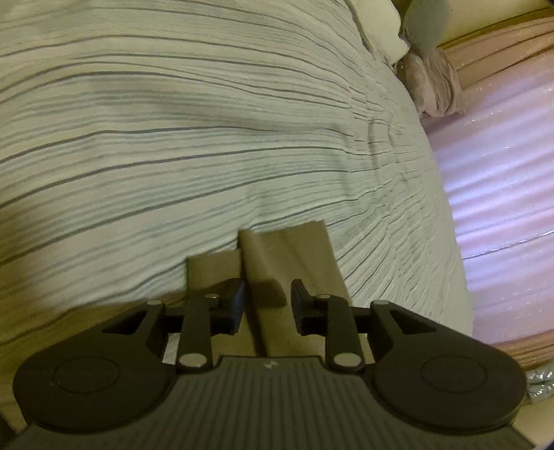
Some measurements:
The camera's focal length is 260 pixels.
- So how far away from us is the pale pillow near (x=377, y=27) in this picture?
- 26.5 inches
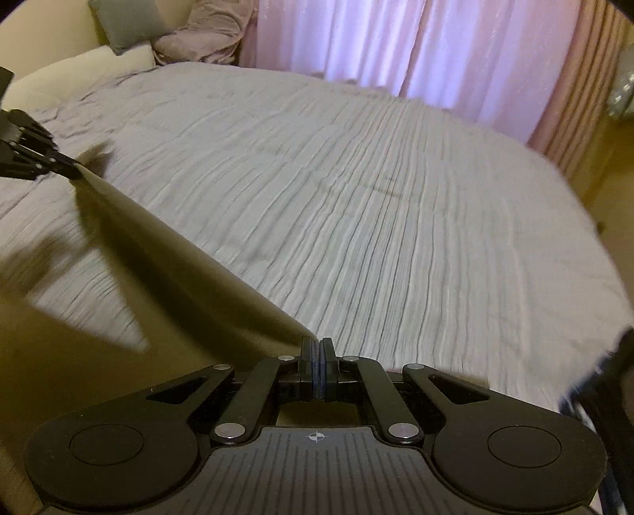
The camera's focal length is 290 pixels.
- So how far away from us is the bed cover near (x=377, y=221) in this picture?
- 17.0 inches
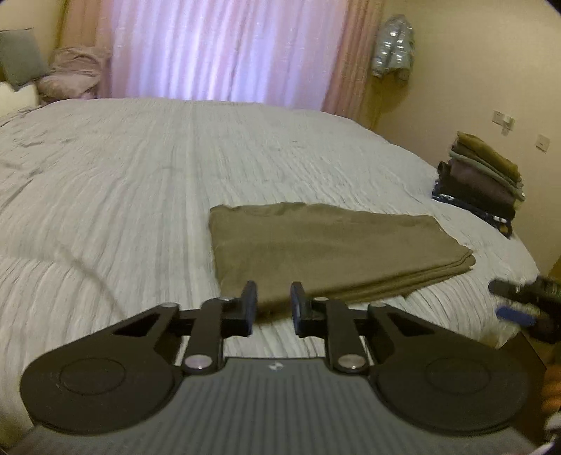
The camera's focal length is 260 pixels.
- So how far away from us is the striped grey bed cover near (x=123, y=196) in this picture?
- 14.4 inches
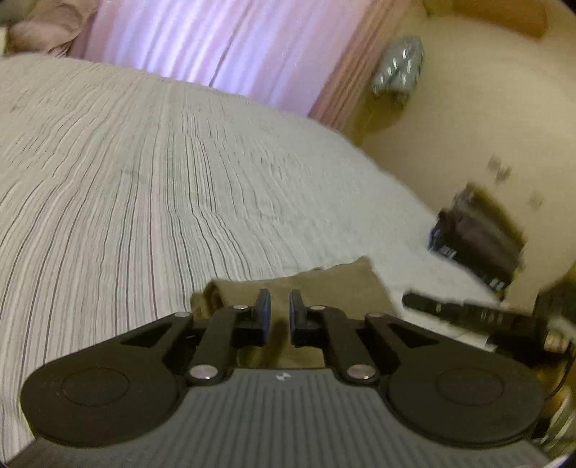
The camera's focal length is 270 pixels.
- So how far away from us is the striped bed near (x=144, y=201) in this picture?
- 12.3 inches
